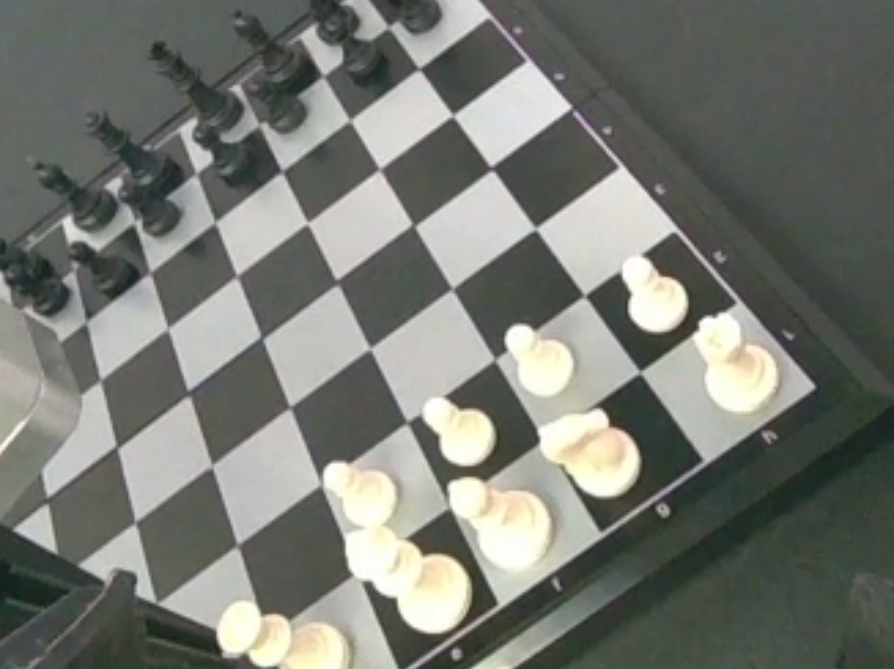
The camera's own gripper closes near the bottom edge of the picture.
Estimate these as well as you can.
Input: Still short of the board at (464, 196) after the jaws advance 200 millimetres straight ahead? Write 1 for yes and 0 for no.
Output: 1
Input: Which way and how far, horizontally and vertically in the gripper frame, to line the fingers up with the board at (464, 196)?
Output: left by 7 millimetres, then down by 59 millimetres
